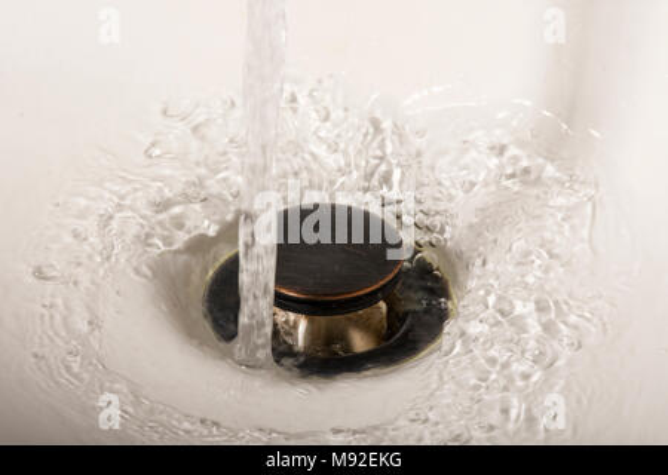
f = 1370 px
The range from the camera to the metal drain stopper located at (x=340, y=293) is 0.33 m.
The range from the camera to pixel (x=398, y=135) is 0.38 m.
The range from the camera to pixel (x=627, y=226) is 0.35 m.
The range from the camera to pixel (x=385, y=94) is 0.38 m.
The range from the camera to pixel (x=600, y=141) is 0.37 m.
